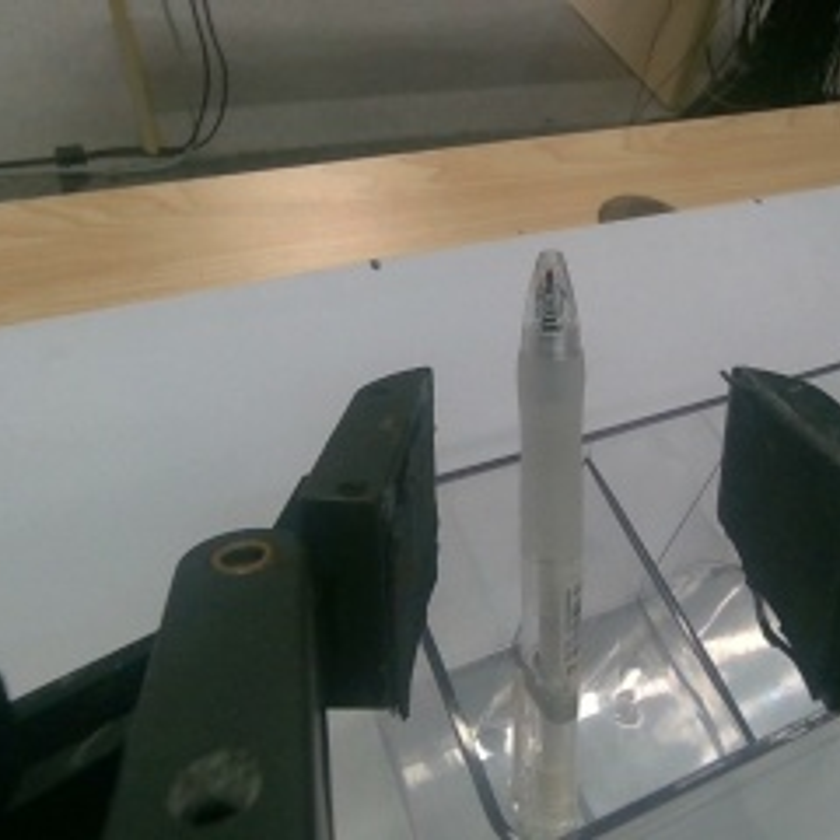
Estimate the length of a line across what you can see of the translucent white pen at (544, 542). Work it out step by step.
Physical size ≈ 1.0 cm
Edges: (523, 542), (579, 543)
Size in the image = √((579 − 523)² + (543 − 542)²) = 56 px
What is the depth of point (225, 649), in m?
0.06
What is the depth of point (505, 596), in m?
0.23
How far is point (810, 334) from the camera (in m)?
0.33
